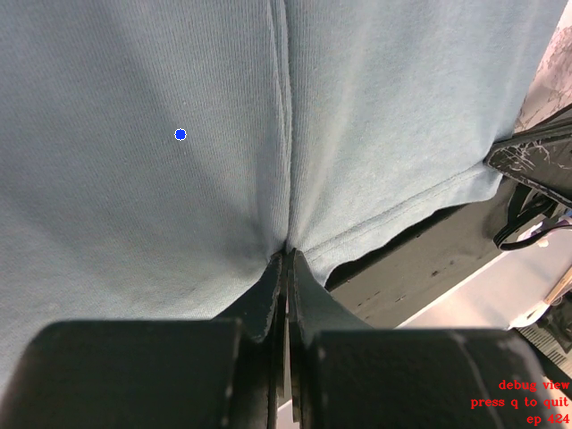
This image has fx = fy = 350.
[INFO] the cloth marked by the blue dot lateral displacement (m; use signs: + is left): +0.029
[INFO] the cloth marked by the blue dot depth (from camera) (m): 0.096
